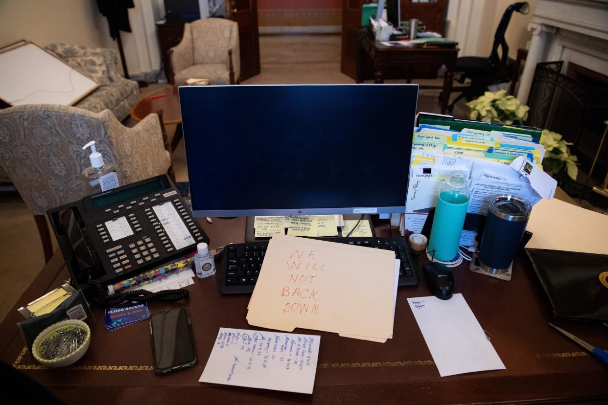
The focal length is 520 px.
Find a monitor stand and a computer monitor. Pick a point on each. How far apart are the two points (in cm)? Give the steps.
Monitor stand: at (346, 216), depth ≈ 134.9 cm
Computer monitor: at (297, 147), depth ≈ 117.1 cm
Difference across the image ≈ 20.2 cm
Depth difference = 134.9 - 117.1 = 17.8 cm
Straight-line distance = sqrt(difference across the image^2 + depth difference^2) = sqrt(20.2^2 + 17.8^2) = 26.9 cm
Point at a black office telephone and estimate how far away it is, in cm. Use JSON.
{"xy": [125, 231], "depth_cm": 117.1}
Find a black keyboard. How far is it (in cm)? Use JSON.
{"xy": [254, 254], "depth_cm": 118.8}
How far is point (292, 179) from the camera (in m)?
1.202
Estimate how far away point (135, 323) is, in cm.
105.9
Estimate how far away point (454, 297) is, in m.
1.113
